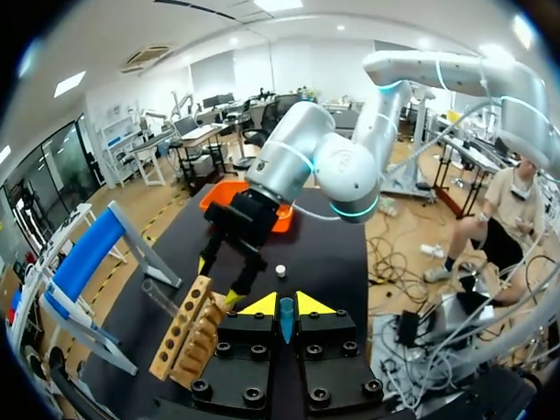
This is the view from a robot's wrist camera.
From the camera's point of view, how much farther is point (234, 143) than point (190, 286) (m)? roughly 3.48 m
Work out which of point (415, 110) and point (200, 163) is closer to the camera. point (200, 163)
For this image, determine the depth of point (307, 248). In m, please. roughly 0.52 m
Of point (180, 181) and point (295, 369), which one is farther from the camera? point (180, 181)
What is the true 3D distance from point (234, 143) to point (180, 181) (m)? roughly 1.58 m
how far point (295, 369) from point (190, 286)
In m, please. roughly 0.33 m
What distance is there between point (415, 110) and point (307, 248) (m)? roughly 4.86 m
